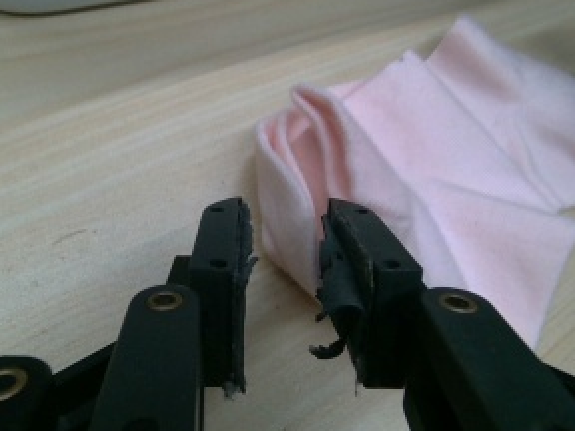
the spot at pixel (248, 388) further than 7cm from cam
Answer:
Yes.
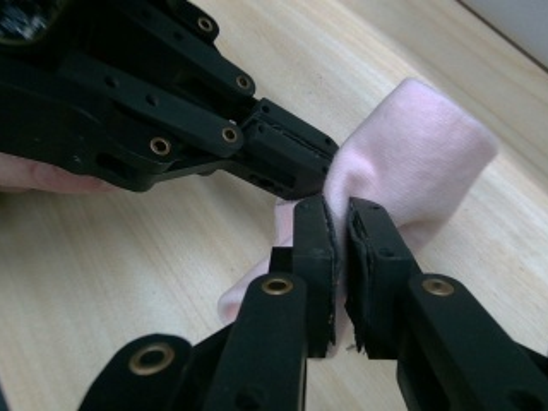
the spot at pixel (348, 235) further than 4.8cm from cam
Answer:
Yes.
